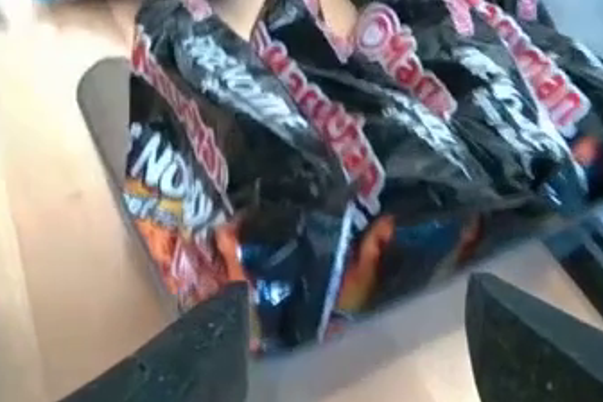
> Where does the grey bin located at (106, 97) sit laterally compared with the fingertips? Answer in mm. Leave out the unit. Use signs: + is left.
111
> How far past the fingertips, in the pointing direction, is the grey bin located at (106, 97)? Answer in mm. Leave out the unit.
224
